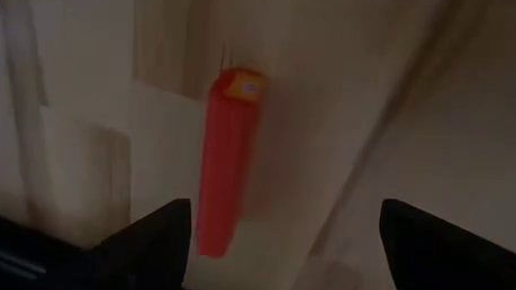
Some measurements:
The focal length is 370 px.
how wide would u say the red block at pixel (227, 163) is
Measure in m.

0.017 m

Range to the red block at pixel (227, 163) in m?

0.121 m

